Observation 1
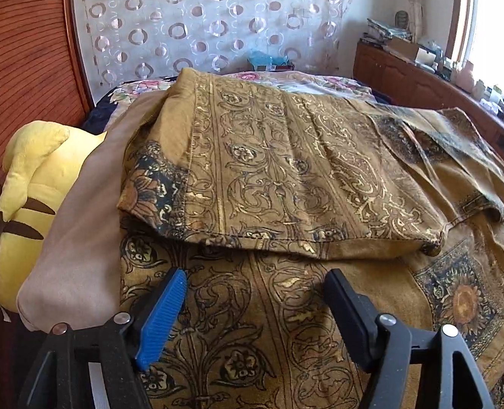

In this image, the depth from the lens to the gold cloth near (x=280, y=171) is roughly 6.6 inches.
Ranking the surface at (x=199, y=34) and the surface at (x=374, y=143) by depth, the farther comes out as the surface at (x=199, y=34).
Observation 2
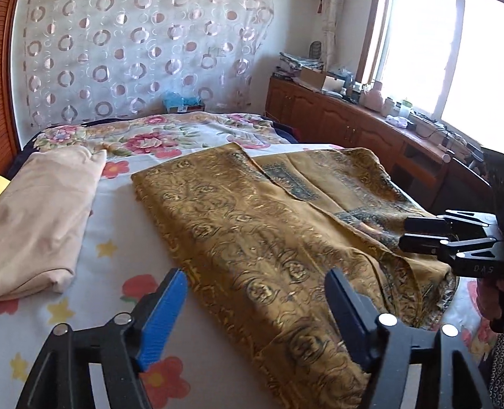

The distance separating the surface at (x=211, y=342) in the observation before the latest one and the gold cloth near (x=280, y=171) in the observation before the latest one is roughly 4.8 inches.
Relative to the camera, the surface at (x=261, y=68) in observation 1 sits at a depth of 62.1 inches.
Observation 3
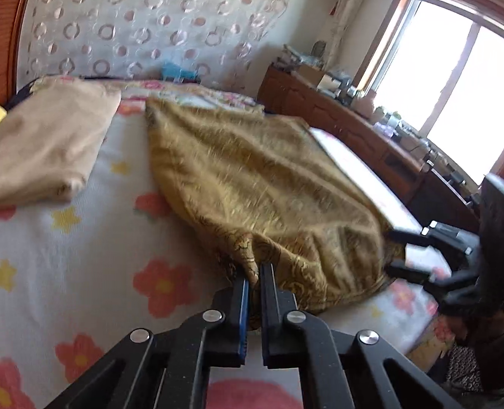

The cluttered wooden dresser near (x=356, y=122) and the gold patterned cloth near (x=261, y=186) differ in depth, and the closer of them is the gold patterned cloth.
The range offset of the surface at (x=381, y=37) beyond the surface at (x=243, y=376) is 51.8 inches.
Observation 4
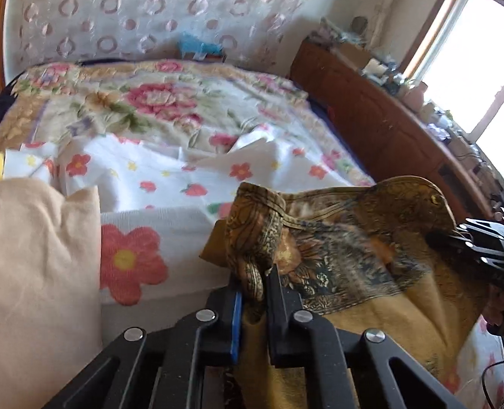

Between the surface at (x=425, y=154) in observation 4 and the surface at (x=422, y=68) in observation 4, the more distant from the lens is the surface at (x=422, y=68) in observation 4.
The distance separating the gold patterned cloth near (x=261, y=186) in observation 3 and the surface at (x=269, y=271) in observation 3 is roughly 5.7 inches.
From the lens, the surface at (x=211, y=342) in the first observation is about 3.6 inches away.
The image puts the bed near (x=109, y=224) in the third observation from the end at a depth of 9.0 inches.
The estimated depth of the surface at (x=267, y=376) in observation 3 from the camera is 4.8 inches.
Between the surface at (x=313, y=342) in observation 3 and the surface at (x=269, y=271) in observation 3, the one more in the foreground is the surface at (x=313, y=342) in observation 3.
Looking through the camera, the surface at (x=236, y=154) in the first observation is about 6.5 inches away.
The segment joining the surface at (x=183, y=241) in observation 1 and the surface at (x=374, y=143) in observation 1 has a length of 8.1 inches.
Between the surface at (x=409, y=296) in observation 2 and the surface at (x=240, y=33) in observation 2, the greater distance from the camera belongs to the surface at (x=240, y=33) in observation 2.
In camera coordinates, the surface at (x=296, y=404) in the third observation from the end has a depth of 4.2 inches.
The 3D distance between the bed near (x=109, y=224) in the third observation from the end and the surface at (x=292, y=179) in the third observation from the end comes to 10.2 inches.
